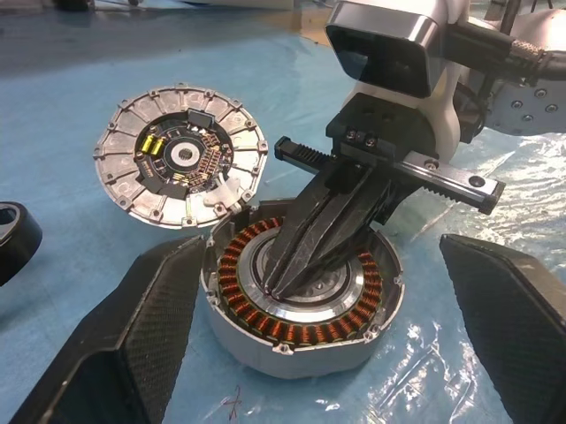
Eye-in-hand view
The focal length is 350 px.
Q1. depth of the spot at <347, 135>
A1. 158 mm

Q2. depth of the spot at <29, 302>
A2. 175 mm

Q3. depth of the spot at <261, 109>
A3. 366 mm

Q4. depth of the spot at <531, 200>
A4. 272 mm

